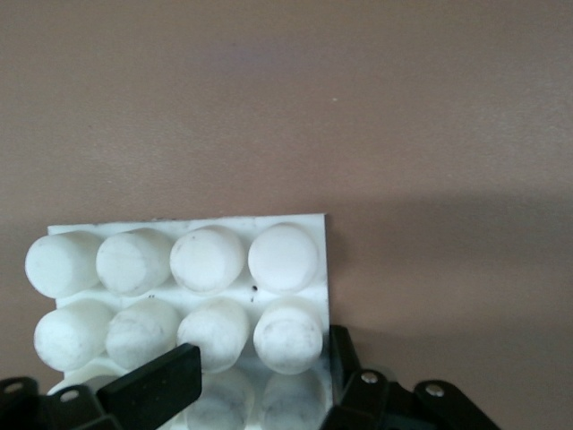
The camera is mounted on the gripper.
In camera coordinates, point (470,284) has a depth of 14.5 cm.
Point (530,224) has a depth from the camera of 14.0 cm.
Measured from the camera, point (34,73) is 16.1 cm away.
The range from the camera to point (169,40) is 15.3 cm.
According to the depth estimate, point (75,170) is 16.3 cm from the camera.
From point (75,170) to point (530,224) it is 20.2 cm.
